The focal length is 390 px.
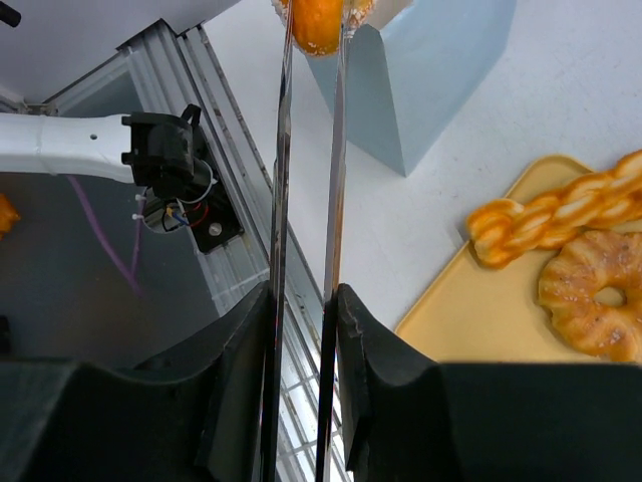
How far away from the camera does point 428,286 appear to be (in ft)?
1.543

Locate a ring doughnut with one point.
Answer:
(592, 291)

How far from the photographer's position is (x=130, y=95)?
65.3 centimetres

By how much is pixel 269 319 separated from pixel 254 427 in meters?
0.034

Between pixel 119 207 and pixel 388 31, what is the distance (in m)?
0.510

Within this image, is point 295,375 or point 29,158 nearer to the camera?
point 29,158

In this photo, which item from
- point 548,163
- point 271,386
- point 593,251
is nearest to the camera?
point 271,386

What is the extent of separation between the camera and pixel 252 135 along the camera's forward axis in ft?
1.886

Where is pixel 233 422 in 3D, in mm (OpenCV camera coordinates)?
(-18, 35, 78)

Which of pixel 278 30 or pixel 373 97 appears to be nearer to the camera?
pixel 373 97

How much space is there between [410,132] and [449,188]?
11.5 centimetres

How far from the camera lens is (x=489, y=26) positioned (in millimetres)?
385

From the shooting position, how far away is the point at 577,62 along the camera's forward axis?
47.5 centimetres

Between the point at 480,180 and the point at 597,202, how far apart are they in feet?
0.403

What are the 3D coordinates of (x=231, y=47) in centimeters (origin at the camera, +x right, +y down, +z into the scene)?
(-14.3, -31.5, 61.8)

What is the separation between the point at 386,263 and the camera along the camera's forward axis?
0.488 metres

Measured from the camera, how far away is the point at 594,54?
0.471 meters

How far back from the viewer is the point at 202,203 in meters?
0.555
